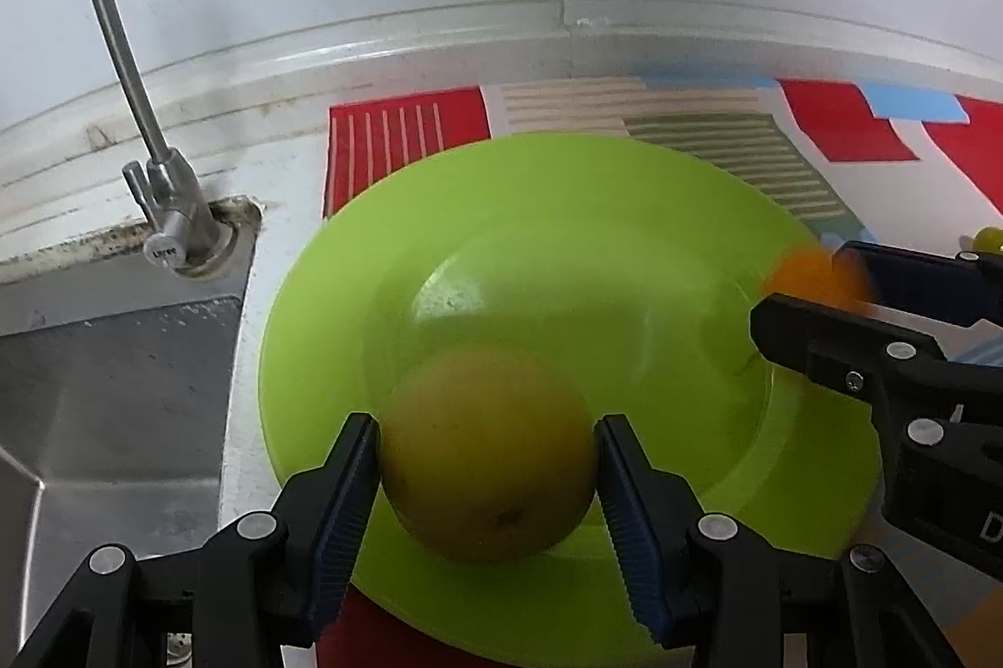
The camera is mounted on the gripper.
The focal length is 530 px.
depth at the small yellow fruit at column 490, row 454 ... 0.091 m
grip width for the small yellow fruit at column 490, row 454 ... 0.043 m
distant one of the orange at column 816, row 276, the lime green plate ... the lime green plate
